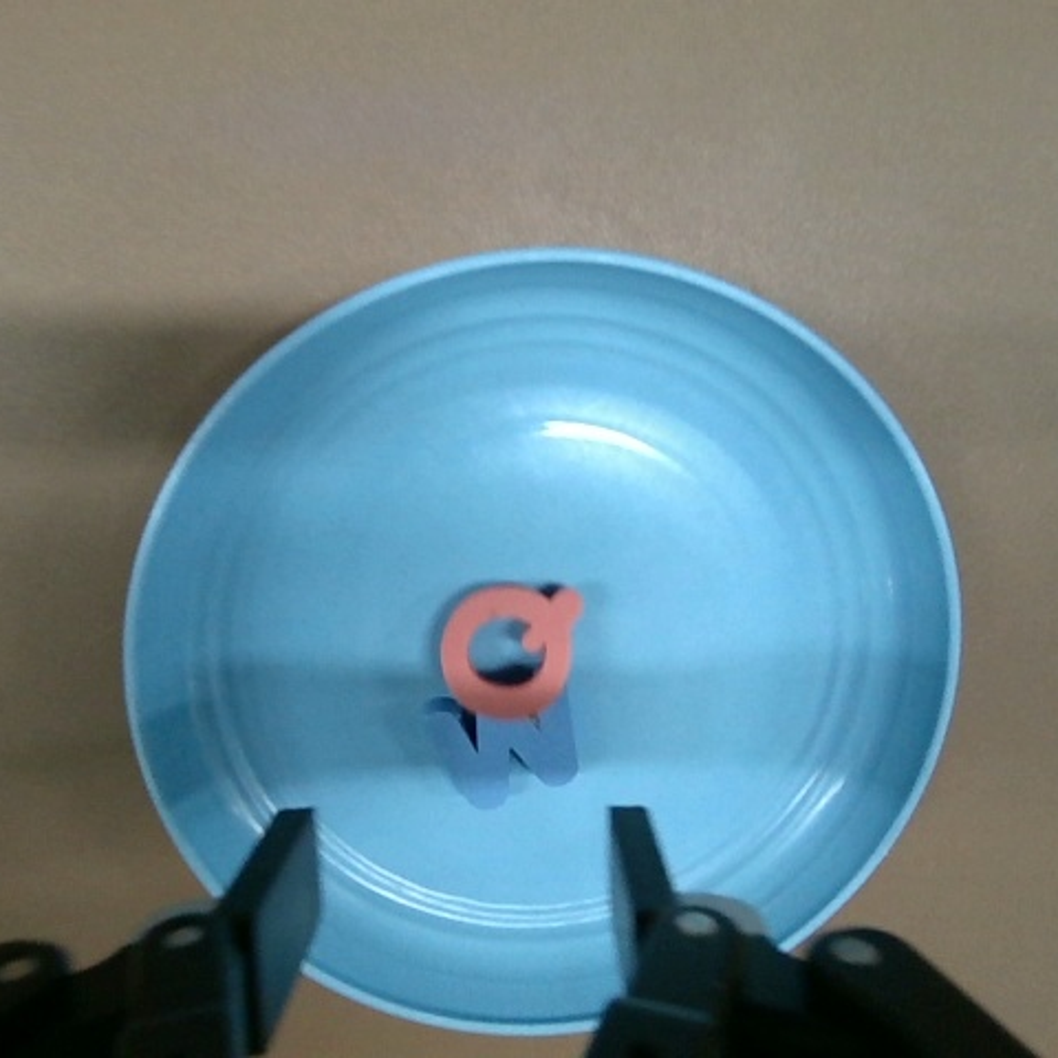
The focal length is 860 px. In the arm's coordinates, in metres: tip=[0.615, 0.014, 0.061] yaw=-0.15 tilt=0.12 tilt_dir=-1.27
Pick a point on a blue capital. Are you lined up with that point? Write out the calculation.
Blue capital: at (510, 757)
Where the gripper would land: (462, 720)
Error right in the picture ≈ 0.013 m
Error up in the picture ≈ -0.011 m
Picture right, in the arm's axes = (cos(yaw), sin(yaw)) = (cos(-0.15), sin(-0.15)) = (0.989, -0.149)
Picture up, in the arm's axes = (-sin(yaw), cos(yaw)) = (0.149, 0.989)
Move = error right × picture right + error up × picture up = 0.013 × (0.989, -0.149) + (-0.011) × (0.149, 0.989) = (0.011, -0.013) m
Goal = tip + move = (0.615, 0.014) + (0.011, -0.013) = (0.626, 0.001) m
Distance to move = √(0.011² + (-0.013)²) = 0.017 m
Lined up (within 0.02 m)? 0.017 < 0.02, so yes
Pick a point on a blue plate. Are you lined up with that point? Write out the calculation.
Blue plate: at (250, 552)
Where the gripper would land: (462, 720)
Error right in the picture ≈ -0.048 m
Error up in the picture ≈ 0.045 m
Picture right, in the arm's axes = (cos(yaw), sin(yaw)) = (cos(-0.15), sin(-0.15)) = (0.989, -0.149)
Picture up, in the arm's axes = (-sin(yaw), cos(yaw)) = (0.149, 0.989)
Move = error right × picture right + error up × picture up = -0.048 × (0.989, -0.149) + 0.045 × (0.149, 0.989) = (-0.041, 0.052) m
Goal = tip + move = (0.615, 0.014) + (-0.041, 0.052) = (0.574, 0.066) m
Distance to move = √((-0.041)² + 0.052²) = 0.066 m
Lined up (within 0.02 m)? 0.066 ≥ 0.02, so no
